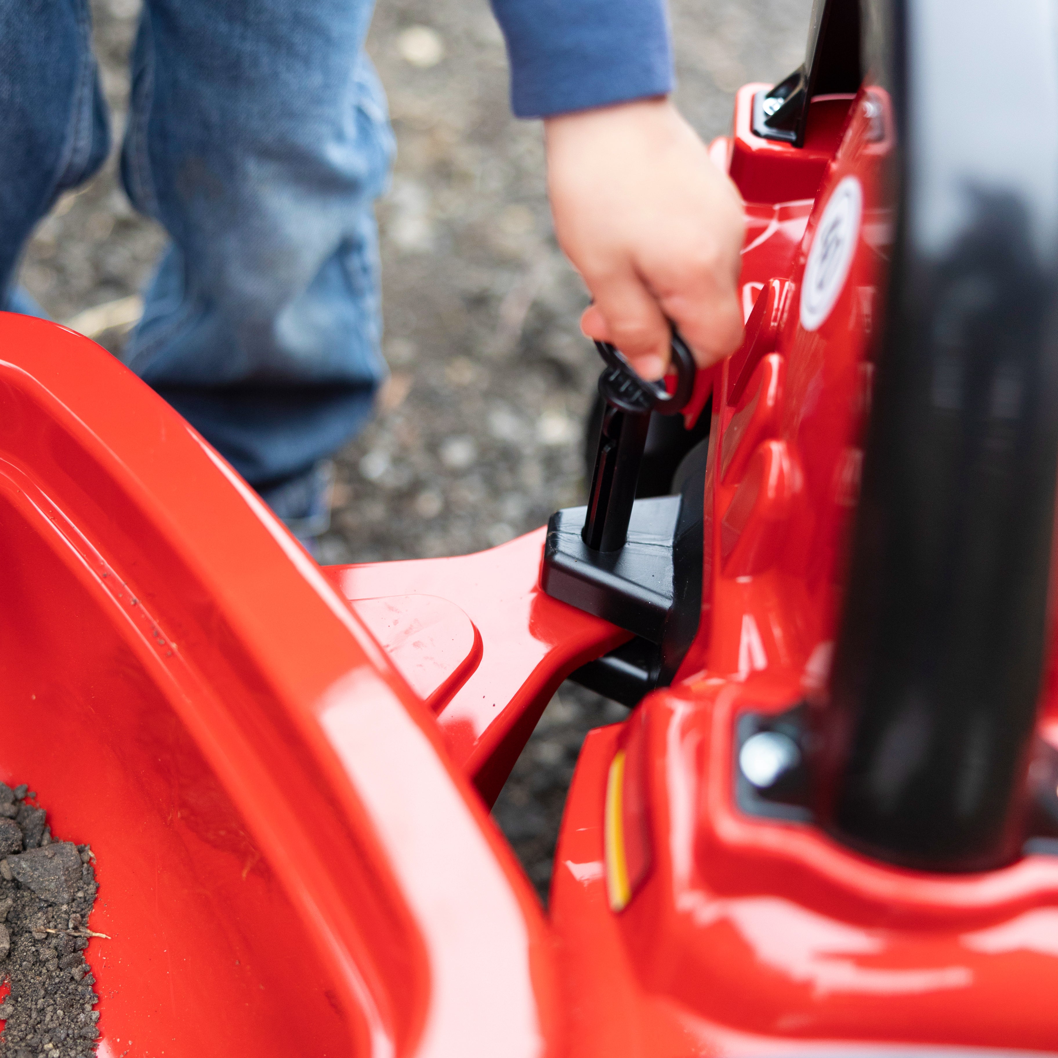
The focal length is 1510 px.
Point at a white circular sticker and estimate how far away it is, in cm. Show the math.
Pixel: (832, 253)
Edge pixels: (808, 329), (854, 177)
Size in pixels = √((854 − 808)² + (329 − 177)²) = 159 px
Actual size ≈ 4.3 cm
Depth = focal length × actual size / size in pixels = 1510 × 4.3 / 159 = 40.8 cm
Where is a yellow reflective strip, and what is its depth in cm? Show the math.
Pixel: (615, 838)
Edge pixels: (617, 753), (617, 910)
Size in pixels = 910 − 753 = 157 px
Actual size ≈ 4.2 cm
Depth = focal length × actual size / size in pixels = 1510 × 4.2 / 157 = 40.4 cm
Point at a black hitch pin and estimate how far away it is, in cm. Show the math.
Pixel: (626, 438)
Edge pixels: (592, 550), (673, 330)
Size in pixels = √((673 − 592)² + (550 − 330)²) = 234 px
Actual size ≈ 7.9 cm
Depth = focal length × actual size / size in pixels = 1510 × 7.9 / 234 = 51.0 cm
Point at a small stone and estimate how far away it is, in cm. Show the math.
Pixel: (49, 871)
Edge pixels: (10, 865), (79, 875)
Size in pixels = √((79 − 10)² + (875 − 865)²) = 70 px
Actual size ≈ 2.3 cm
Depth = focal length × actual size / size in pixels = 1510 × 2.3 / 70 = 49.6 cm
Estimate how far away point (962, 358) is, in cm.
33.0
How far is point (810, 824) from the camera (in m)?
0.36
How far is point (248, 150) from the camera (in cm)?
66.1
